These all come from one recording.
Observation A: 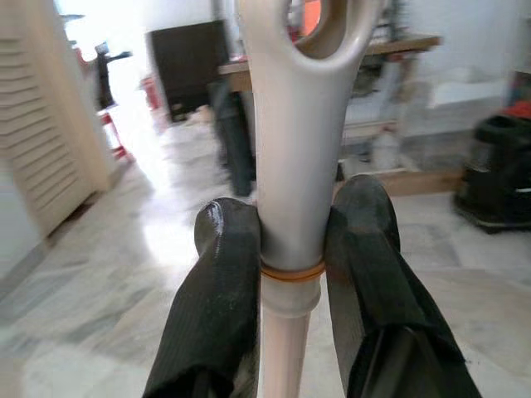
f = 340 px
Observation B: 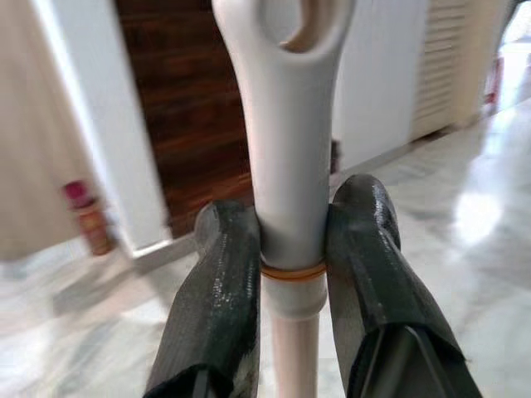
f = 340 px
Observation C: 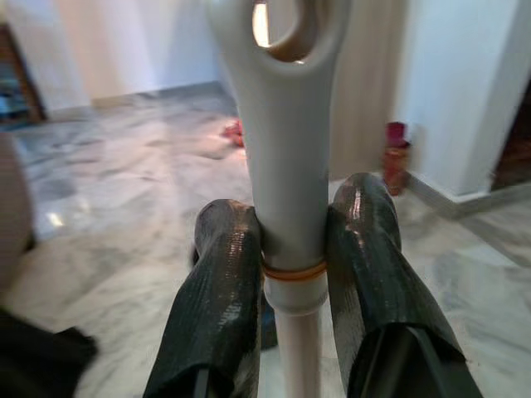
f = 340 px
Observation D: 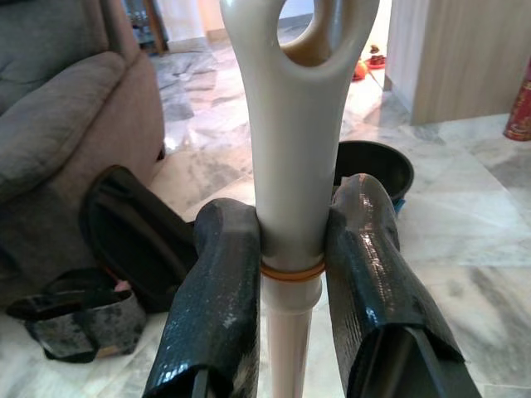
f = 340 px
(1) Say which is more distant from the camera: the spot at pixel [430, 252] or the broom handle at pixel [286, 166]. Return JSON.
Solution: {"estimate": "spot at pixel [430, 252]"}
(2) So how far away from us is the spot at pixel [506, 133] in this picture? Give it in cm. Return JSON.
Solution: {"estimate_cm": 136.5}
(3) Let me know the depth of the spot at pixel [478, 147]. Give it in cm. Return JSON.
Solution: {"estimate_cm": 134.4}
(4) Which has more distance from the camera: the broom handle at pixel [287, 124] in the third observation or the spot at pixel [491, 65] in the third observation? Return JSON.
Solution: {"estimate": "spot at pixel [491, 65] in the third observation"}
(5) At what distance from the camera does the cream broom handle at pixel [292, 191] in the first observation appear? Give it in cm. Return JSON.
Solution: {"estimate_cm": 8.3}
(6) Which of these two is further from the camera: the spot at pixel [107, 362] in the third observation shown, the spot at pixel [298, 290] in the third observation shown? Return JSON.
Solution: {"estimate": "spot at pixel [107, 362] in the third observation shown"}
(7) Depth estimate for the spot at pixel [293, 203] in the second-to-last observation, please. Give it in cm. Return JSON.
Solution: {"estimate_cm": 8.3}
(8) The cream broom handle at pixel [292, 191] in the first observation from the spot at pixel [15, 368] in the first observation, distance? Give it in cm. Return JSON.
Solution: {"estimate_cm": 138.5}
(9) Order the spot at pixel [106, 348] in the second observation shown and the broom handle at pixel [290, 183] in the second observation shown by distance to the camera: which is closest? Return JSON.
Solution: {"estimate": "broom handle at pixel [290, 183] in the second observation shown"}
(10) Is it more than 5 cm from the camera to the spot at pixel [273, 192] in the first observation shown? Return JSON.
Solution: {"estimate": true}
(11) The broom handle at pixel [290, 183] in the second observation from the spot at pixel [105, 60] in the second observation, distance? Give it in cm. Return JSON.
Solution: {"estimate_cm": 103.6}
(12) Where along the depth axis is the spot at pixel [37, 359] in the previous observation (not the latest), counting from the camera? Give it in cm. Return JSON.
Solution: {"estimate_cm": 82.3}
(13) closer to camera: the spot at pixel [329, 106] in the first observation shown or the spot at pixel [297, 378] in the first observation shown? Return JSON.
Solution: {"estimate": "spot at pixel [329, 106] in the first observation shown"}
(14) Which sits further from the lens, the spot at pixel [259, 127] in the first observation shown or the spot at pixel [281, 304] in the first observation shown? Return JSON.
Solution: {"estimate": "spot at pixel [281, 304] in the first observation shown"}
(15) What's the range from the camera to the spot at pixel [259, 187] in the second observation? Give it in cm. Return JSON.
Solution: {"estimate_cm": 8.7}
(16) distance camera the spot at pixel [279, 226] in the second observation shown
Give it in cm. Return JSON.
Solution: {"estimate_cm": 8.8}
